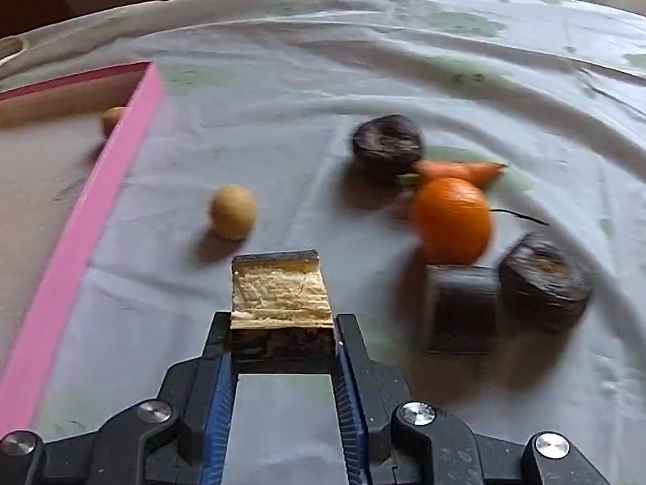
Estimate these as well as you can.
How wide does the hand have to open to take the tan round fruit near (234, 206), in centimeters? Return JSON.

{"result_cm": 2.4}

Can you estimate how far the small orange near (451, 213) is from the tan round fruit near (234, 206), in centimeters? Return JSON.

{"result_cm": 10.6}

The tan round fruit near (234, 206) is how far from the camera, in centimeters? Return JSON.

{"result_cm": 22.7}

